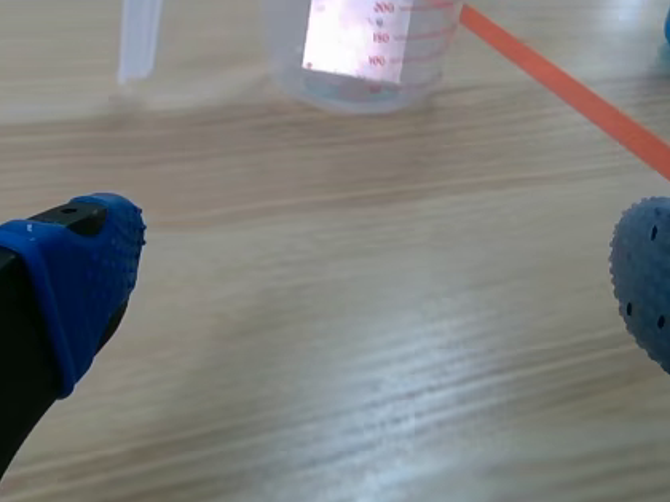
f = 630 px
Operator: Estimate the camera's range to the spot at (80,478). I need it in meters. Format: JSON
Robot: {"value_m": 0.126}
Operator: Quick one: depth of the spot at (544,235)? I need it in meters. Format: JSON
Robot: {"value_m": 0.202}
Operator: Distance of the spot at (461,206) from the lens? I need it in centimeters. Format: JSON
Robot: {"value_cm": 21.2}
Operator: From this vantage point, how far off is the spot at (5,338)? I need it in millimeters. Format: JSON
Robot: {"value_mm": 82}
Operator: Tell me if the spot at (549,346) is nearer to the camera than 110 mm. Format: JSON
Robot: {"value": false}
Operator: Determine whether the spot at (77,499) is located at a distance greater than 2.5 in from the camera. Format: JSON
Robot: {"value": true}
